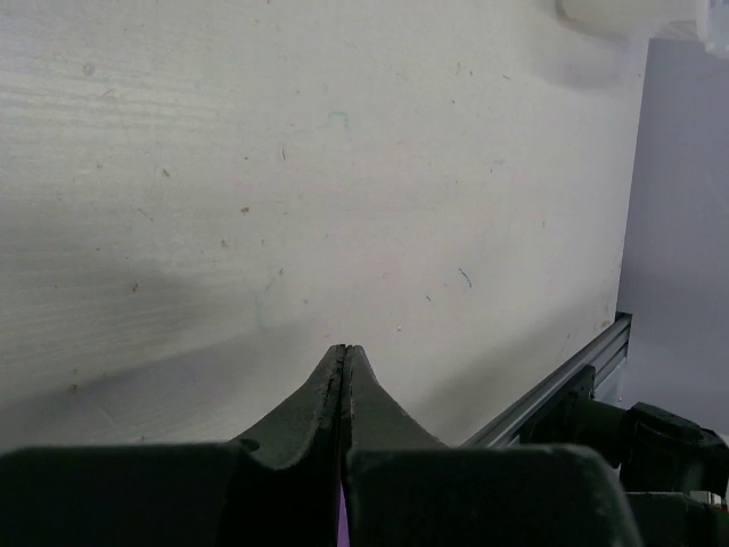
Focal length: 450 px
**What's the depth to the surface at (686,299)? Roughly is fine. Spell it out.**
sixty-five centimetres

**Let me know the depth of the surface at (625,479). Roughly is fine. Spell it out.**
forty-two centimetres

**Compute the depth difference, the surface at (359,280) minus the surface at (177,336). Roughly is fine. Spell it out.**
seven centimetres

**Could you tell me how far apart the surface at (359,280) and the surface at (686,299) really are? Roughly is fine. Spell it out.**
sixty-three centimetres

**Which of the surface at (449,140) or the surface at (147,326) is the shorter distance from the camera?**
the surface at (147,326)

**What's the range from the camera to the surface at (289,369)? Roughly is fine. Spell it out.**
twenty centimetres

